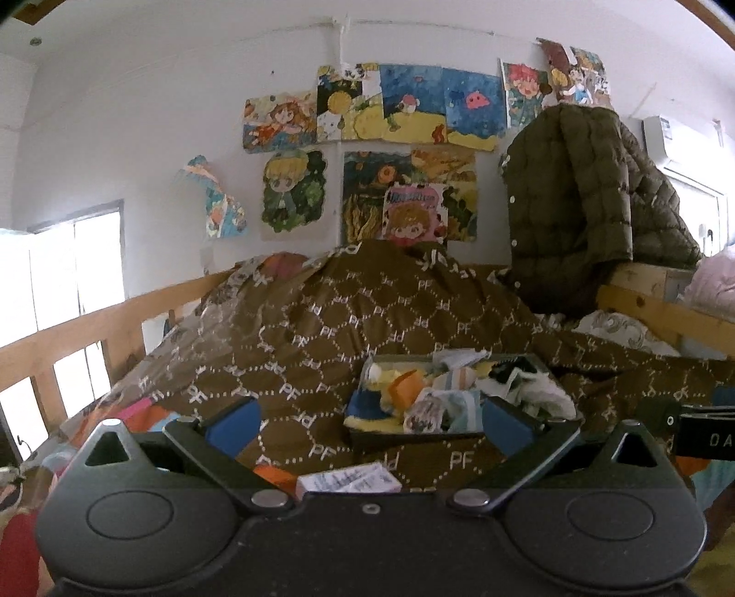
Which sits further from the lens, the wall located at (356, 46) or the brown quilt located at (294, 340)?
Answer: the wall
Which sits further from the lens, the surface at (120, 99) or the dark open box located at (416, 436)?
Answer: the surface at (120, 99)
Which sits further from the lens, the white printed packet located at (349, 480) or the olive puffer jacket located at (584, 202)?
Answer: the olive puffer jacket
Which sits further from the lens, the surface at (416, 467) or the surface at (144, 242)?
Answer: the surface at (144, 242)
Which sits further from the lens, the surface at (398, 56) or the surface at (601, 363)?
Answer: the surface at (398, 56)
